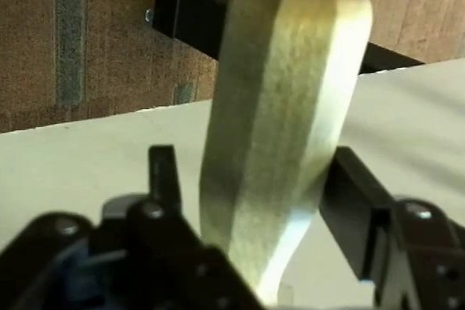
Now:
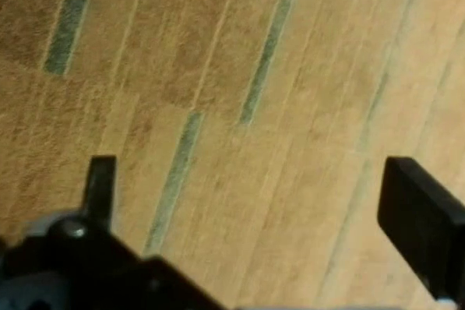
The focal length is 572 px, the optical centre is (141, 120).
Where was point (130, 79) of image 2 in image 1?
out of view
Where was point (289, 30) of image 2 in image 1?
out of view
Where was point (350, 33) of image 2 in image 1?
out of view
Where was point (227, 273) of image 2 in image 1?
out of view
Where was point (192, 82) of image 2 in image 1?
out of view
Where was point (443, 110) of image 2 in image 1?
out of view
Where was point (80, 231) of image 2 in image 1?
on the gripper
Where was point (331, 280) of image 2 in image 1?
out of view
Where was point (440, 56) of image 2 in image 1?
out of view
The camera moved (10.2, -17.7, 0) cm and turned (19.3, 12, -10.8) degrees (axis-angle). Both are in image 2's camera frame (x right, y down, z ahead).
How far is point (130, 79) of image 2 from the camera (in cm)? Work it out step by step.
Match in image 1: out of view, so can't triangulate
Depth by eye ≈ 124.9 cm
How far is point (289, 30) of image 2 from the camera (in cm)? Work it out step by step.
Match in image 1: out of view, so can't triangulate
Depth by eye ≈ 153.1 cm
